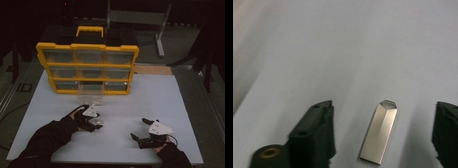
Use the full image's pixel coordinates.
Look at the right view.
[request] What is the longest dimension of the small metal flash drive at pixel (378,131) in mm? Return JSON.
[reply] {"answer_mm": 39}
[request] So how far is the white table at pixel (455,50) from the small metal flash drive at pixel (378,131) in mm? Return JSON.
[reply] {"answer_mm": 83}
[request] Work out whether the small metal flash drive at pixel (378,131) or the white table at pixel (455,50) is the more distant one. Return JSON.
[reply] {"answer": "white table"}
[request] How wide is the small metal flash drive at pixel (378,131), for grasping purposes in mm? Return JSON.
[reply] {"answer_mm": 13}
